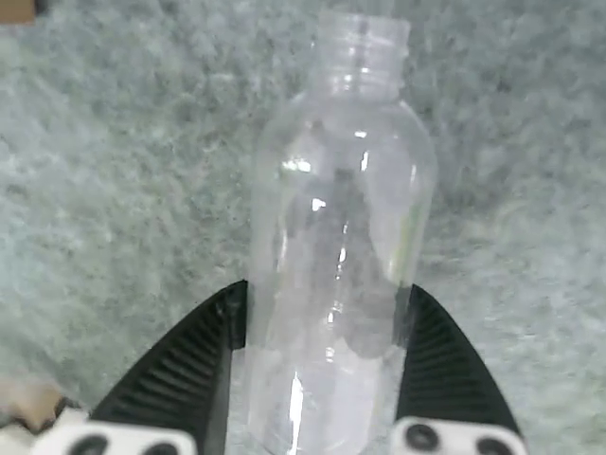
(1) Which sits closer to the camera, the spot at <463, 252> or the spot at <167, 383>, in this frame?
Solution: spot at <167, 383>
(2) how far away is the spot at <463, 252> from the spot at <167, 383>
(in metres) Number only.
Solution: 0.104
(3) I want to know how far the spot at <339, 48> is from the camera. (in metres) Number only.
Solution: 0.119
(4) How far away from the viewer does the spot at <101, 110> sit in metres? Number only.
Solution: 0.134
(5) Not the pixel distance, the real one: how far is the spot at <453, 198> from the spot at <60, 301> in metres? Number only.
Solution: 0.152
